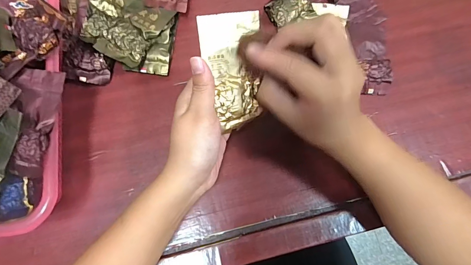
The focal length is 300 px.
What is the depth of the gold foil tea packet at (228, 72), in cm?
28.5
